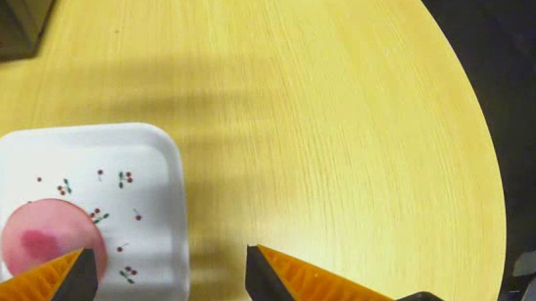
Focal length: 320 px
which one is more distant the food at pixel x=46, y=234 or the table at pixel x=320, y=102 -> table
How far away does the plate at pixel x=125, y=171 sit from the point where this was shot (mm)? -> 208
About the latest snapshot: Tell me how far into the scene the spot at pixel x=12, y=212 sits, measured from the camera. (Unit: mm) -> 178
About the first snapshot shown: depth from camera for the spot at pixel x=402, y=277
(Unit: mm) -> 225
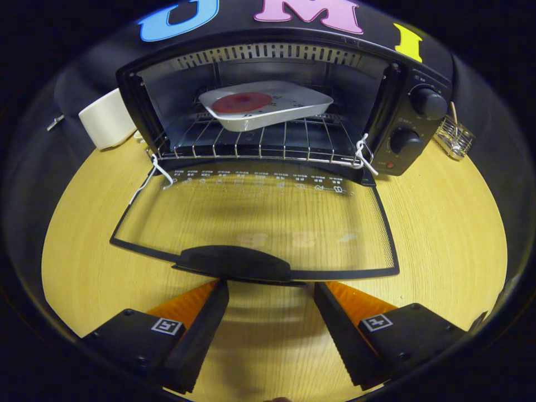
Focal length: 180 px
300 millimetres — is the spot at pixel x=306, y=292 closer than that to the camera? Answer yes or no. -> Yes.
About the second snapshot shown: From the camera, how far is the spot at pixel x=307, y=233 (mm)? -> 171
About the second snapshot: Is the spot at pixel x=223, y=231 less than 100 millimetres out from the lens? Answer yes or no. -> No.
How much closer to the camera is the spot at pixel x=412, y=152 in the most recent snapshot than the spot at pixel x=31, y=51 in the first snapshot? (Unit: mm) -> 84
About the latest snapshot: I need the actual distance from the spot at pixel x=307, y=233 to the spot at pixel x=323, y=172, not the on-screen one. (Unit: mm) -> 94
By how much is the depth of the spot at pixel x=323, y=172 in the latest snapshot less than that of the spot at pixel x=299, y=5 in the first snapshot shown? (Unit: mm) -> 81
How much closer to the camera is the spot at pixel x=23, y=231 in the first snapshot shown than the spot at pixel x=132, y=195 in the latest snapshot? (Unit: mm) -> 35
